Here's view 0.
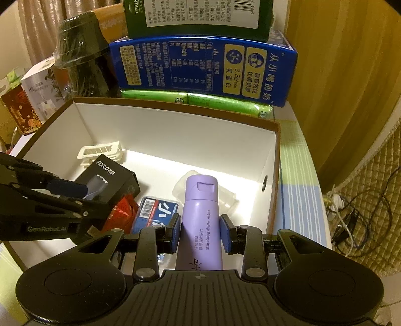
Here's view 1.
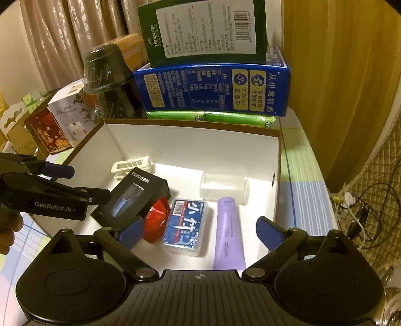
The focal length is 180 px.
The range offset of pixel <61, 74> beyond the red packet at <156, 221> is 92.4 centimetres.
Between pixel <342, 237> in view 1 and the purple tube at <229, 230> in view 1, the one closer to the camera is pixel <342, 237> in view 1.
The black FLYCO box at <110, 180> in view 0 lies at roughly 23.6 centimetres from the camera.
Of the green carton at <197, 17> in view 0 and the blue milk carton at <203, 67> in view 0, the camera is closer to the green carton.
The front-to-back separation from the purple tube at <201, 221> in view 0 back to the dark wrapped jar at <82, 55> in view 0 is 8.6 centimetres.
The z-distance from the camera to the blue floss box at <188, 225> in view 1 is 26.1 centimetres.
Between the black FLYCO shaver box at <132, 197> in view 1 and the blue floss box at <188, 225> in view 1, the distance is 10.2 centimetres.
